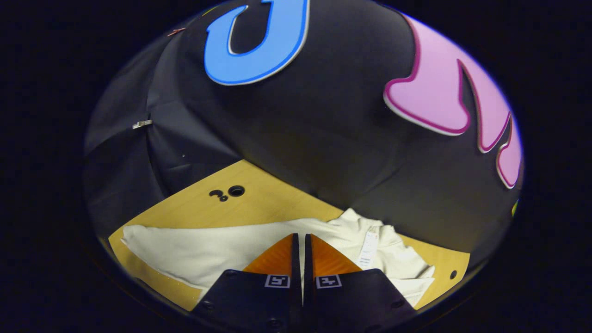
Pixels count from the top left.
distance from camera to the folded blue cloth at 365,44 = Not in the image
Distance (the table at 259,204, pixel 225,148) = 29.2 centimetres
